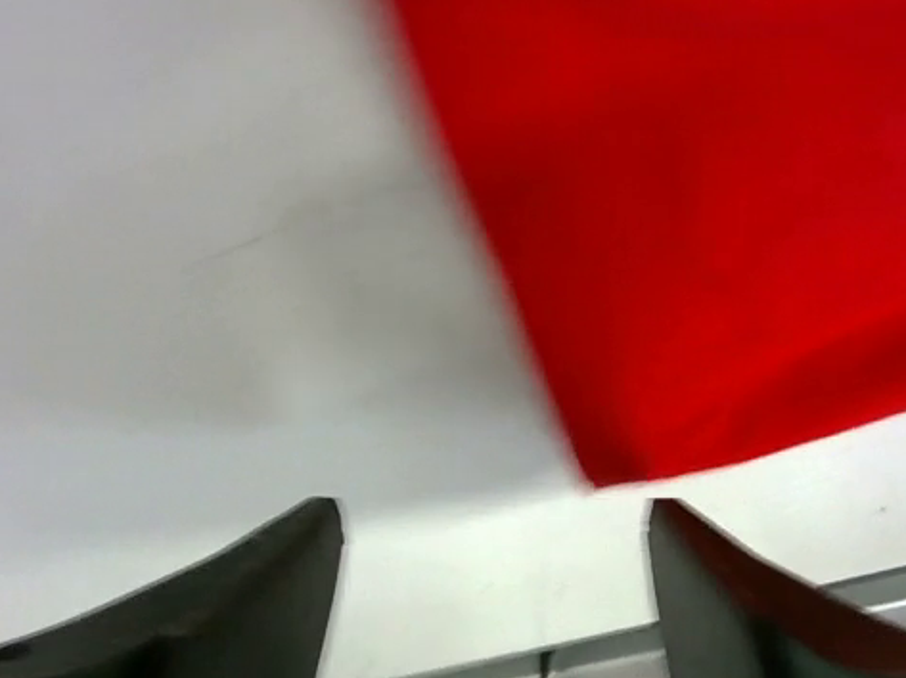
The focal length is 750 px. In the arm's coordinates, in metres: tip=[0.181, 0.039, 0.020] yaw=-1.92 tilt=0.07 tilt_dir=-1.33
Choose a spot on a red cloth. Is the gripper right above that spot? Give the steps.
Red cloth: at (795, 202)
Spot straight below the gripper: (488, 417)
Error right in the image: about 0.054 m
Error up in the image: about 0.055 m
Image right, in the arm's axes = (cos(yaw), sin(yaw)) = (cos(-1.92), sin(-1.92)) = (-0.342, -0.940)
Image up, in the arm's axes = (-sin(yaw), cos(yaw)) = (0.940, -0.342)
Move = error right * image right + error up * image up = 0.054 * (-0.342, -0.940) + 0.055 * (0.940, -0.342) = (0.033, -0.070) m
Goal = tip + move = (0.181, 0.039) + (0.033, -0.070) = (0.214, -0.031) m
Length of the move = sqrt(0.033^2 + (-0.070)^2) = 0.077 m
Lined up (within 0.02 m)? 0.077 >= 0.02, so no
